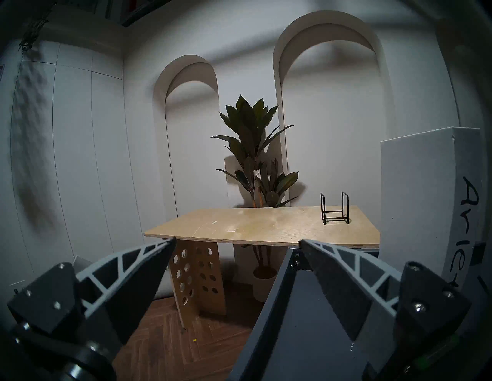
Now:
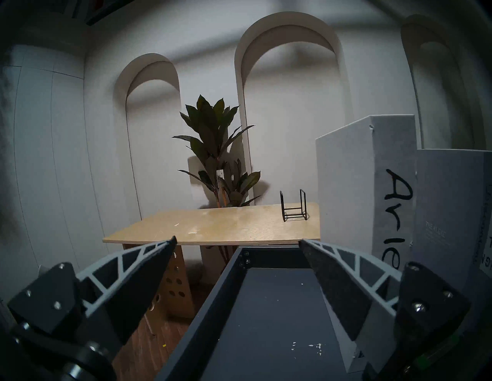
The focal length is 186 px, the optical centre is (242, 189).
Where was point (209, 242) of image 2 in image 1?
[247, 241]
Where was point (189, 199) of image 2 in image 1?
[225, 197]
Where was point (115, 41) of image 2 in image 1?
[153, 43]
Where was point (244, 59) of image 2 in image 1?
[281, 59]
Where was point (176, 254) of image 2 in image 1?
[212, 251]
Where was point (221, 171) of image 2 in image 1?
[258, 171]
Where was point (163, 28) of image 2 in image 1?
[200, 29]
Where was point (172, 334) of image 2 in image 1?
[203, 329]
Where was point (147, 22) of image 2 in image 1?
[184, 23]
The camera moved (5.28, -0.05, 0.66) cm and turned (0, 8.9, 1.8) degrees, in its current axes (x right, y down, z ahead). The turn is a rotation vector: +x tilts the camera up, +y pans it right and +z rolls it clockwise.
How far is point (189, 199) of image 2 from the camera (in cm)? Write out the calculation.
In image 1: (225, 197)
Lens distortion: small
With the camera's turn undone = (225, 197) rotated by (0, -8.9, -1.8) degrees = (195, 198)
Parallax in x = 195 - 189 = 6 px, too small to triangulate
Depth by eye ~ 180.2 cm
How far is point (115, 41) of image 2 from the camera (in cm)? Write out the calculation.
In image 1: (153, 43)
Lens distortion: too large to triangulate
Depth by eye ~ 154.7 cm
